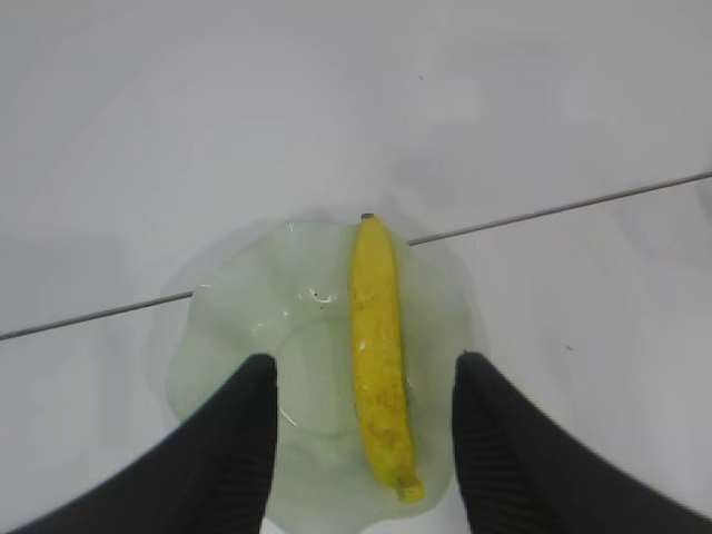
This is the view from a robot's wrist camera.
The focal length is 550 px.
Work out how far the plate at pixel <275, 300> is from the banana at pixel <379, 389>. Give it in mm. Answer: 110 millimetres.
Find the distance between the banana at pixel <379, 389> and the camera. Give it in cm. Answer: 39 centimetres.
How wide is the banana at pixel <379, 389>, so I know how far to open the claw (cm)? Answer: 4 centimetres.
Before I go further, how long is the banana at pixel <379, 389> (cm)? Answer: 18 centimetres.
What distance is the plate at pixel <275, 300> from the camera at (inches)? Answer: 17 inches.
